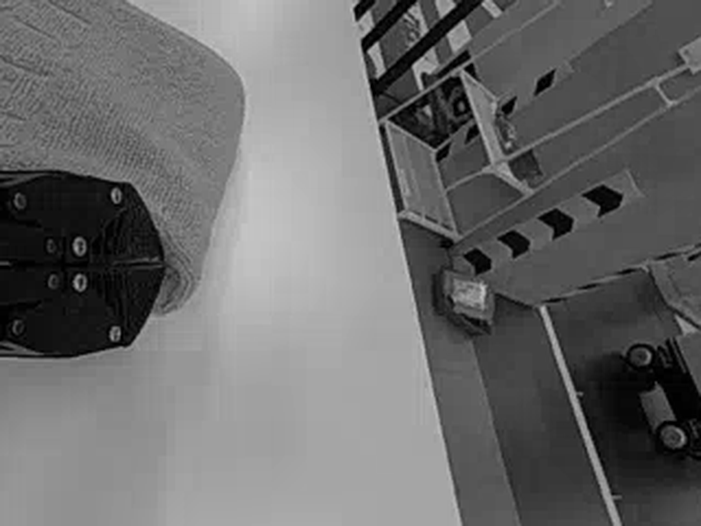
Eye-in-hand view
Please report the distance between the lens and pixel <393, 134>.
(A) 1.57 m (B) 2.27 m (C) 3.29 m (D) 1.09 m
B
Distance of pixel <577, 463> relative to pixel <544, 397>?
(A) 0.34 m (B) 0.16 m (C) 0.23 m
A
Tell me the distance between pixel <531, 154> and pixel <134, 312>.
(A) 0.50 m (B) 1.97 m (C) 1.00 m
B
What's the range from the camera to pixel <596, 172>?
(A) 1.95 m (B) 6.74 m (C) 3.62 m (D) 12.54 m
A
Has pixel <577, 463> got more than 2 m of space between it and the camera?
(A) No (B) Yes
B
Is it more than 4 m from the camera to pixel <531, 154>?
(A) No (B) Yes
A
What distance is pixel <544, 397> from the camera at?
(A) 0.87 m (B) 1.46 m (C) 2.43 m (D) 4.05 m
C
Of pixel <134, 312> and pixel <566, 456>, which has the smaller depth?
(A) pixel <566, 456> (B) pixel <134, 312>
B
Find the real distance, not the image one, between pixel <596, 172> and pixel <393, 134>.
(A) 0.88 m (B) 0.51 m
A
